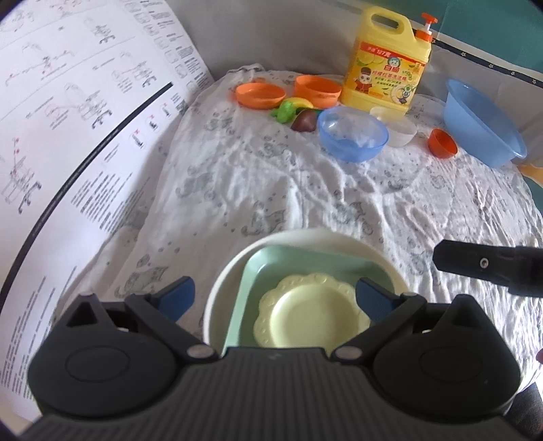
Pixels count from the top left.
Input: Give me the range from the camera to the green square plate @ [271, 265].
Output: 23.0 centimeters
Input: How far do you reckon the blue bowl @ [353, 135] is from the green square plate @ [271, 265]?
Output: 27.1 centimeters
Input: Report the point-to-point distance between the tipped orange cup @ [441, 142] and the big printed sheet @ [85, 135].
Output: 60.1 centimeters
